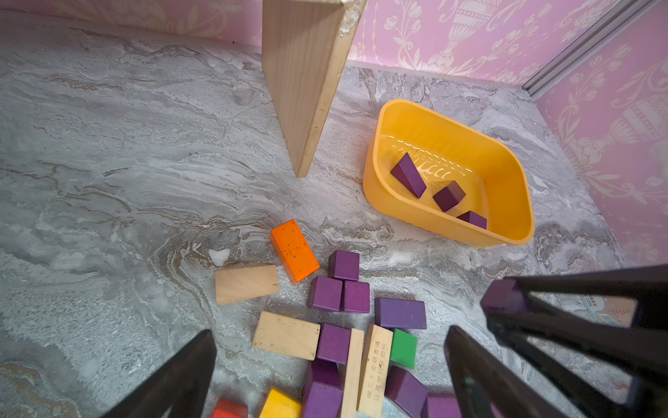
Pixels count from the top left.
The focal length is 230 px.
After rotating the frame by 180°, which direction from the orange block near 300,263, right or left, would you look to find the purple brick near 404,170?
a) right
b) left
Answer: b
If the orange block near 300,263 were packed so it is in the same image column as the purple brick near 404,170, would that mean pushing it right?
a) no
b) yes
Answer: b
If this scene were split into depth-ordered layers for compositing, would the layer for the purple brick near 404,170 sit above the layer for the purple bar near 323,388?
a) yes
b) no
Answer: b
Where should a robot be, right or left of the yellow bin near 451,151, to pull it away from the side edge of the picture it's nearest?
a) right
b) left
Answer: b
